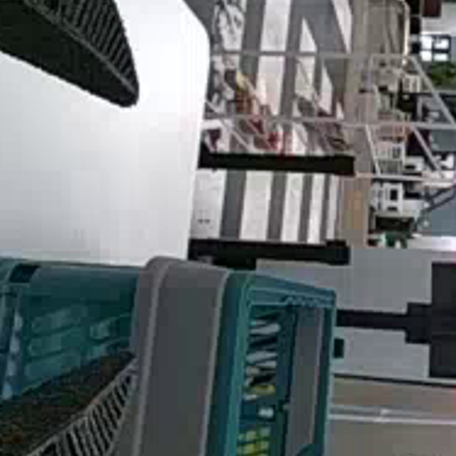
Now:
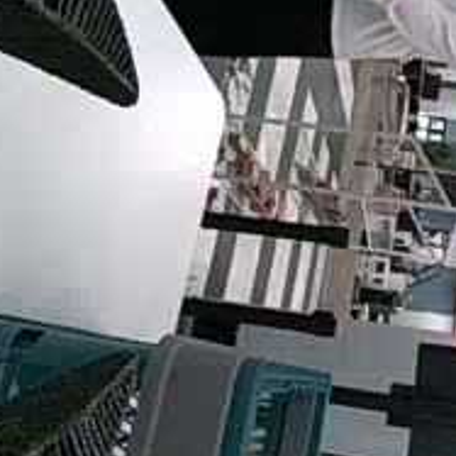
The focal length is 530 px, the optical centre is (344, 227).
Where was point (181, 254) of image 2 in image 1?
[181, 186]
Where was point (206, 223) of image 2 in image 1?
[210, 162]
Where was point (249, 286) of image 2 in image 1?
[264, 224]
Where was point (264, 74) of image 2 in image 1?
[255, 4]
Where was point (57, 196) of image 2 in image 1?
[44, 140]
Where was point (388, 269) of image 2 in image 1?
[402, 196]
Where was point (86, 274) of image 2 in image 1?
[86, 216]
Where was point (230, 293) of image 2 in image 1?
[246, 233]
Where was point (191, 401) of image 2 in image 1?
[183, 316]
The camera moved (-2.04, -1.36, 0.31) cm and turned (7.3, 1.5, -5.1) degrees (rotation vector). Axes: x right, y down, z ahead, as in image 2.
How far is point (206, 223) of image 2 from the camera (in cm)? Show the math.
In image 1: (210, 162)
Lens distortion: small
Corrected for the turn = (210, 162) rotated by (-7.3, -1.5, 5.1) degrees = (200, 217)
Disparity in x = 200 - 206 = -6 px, too small to triangulate
Depth by eye ~ 185.6 cm
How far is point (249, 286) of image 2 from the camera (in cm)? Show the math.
In image 1: (264, 224)
Lens distortion: small
Corrected for the turn = (264, 224) rotated by (-7.3, -1.5, 5.1) degrees = (247, 284)
Disparity in x = 247 - 249 = -2 px, too small to triangulate
Depth by eye ~ 352.8 cm
